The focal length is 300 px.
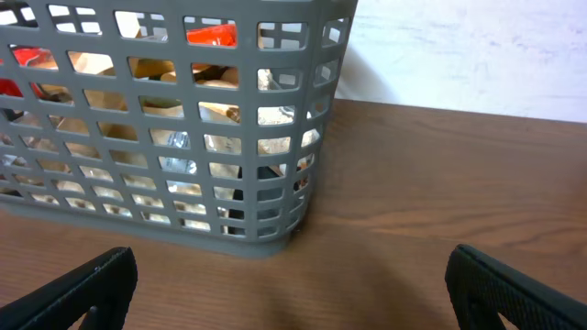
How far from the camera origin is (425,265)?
29.0 centimetres

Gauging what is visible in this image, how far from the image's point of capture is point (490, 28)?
50.4cm

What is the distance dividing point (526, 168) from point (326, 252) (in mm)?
354

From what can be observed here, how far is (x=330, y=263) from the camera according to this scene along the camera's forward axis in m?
0.29

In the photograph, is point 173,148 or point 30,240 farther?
point 30,240

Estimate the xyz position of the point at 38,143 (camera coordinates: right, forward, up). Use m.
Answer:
(-0.190, 0.222, 0.015)

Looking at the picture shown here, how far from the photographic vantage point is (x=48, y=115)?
0.19 meters

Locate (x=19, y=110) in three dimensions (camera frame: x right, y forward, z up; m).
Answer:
(-0.177, 0.193, 0.035)

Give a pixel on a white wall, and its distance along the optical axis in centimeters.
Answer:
(478, 46), 52.3 centimeters

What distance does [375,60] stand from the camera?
0.56 m

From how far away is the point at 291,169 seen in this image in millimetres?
207

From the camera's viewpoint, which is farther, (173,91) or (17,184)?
(17,184)

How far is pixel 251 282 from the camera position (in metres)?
0.27

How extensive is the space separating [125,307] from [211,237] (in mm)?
180

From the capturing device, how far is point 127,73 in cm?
16.2

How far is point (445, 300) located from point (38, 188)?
0.37 m

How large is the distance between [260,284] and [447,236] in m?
0.21

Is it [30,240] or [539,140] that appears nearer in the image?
[30,240]
